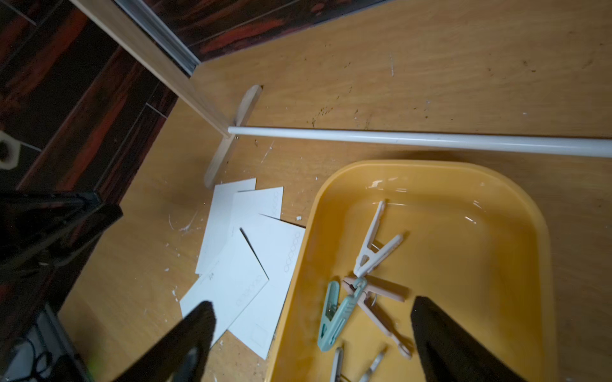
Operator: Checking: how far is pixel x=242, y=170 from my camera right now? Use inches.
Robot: about 15.1 inches
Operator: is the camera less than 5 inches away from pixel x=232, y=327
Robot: no
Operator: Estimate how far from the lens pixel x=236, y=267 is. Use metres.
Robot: about 0.305 metres
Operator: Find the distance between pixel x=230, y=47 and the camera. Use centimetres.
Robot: about 64.9 centimetres
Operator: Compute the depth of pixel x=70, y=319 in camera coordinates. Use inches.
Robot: about 17.6 inches
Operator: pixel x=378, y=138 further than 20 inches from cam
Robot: no
